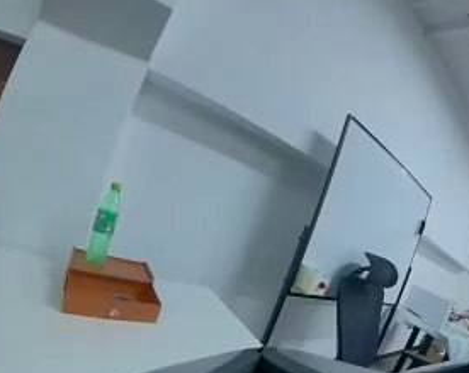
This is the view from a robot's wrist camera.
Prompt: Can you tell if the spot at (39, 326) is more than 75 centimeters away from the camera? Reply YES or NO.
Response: NO

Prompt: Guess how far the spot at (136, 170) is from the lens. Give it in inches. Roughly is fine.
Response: 41 inches.

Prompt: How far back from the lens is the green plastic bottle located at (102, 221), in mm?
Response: Close to 678 millimeters.

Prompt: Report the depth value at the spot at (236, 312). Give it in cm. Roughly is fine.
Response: Close to 130 centimeters.

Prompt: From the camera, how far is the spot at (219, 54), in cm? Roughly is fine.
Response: Looks like 98 centimeters.

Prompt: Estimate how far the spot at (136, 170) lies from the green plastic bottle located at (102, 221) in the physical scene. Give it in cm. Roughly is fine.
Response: 39 centimeters

